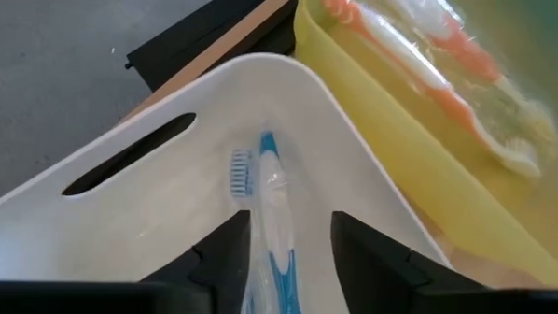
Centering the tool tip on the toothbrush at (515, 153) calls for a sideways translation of 5.5 inches right.
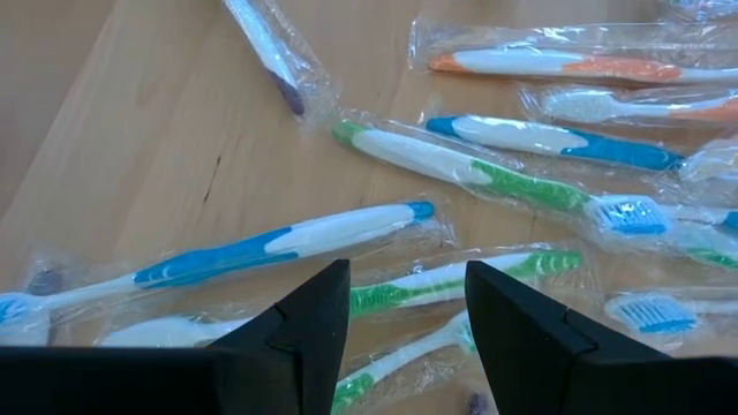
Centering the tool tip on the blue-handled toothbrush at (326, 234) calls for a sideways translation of 1.1 inches left.
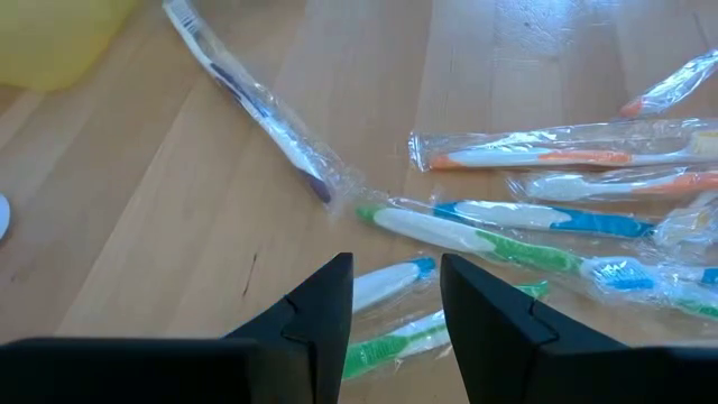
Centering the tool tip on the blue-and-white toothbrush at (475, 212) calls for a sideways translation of 1.9 inches right.
